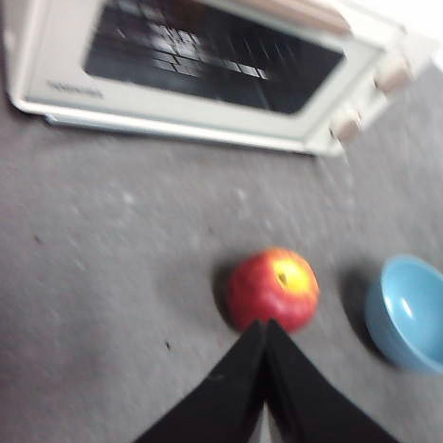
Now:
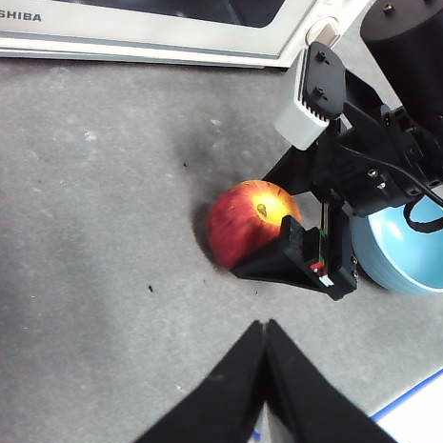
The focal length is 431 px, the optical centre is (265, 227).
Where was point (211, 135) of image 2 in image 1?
[236, 206]
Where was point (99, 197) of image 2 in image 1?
[130, 254]
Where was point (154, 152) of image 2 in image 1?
[183, 217]
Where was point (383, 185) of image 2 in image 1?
moved
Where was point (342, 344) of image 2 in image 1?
hidden
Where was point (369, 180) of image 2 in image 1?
moved
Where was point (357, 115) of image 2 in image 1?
moved
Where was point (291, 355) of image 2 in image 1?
on the gripper
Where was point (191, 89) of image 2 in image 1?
[221, 163]
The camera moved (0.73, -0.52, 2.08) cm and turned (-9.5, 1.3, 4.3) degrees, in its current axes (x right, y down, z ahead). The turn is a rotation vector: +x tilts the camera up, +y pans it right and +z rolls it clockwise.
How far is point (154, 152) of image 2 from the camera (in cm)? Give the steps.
In image 1: (183, 217)
Lens distortion: small
Corrected for the turn = (183, 217) rotated by (9.5, -1.3, -4.3) degrees = (168, 151)
Disparity in x = 168 - 154 = 14 px
Pixels from centre = 168 - 265 = -97 px
Depth = (focal length · move right - pixels from centre · move ahead) / disparity = (431 · 0.73 - (-97) · 2.08) / 14 = (314.63 - (-201.76)) / 14 = 516.39 / 14 = 36.9 cm
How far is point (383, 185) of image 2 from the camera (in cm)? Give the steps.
In image 1: it moved, so can't triangulate
Depth by eye ≈ 29.7 cm
